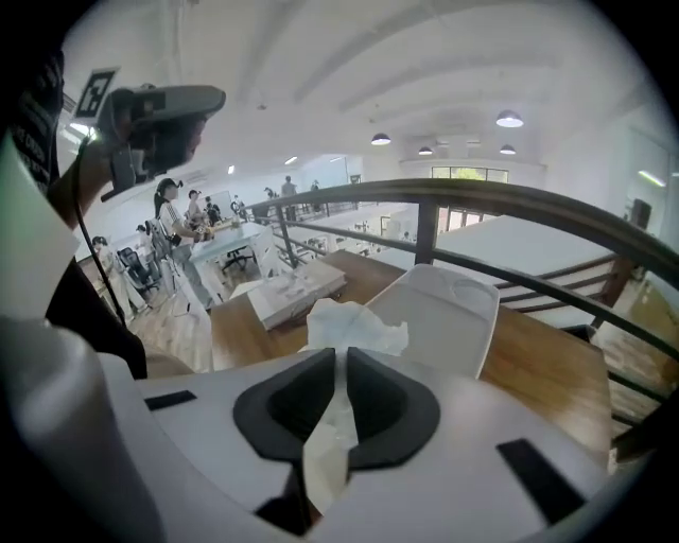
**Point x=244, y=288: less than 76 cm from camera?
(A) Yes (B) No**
(B)

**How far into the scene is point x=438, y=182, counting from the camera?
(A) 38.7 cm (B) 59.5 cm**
(A)

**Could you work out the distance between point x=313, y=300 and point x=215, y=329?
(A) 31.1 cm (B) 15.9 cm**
(A)

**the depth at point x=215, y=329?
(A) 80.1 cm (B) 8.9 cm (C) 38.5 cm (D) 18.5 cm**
(C)

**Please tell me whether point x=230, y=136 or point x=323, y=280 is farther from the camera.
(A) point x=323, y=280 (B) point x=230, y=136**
(B)

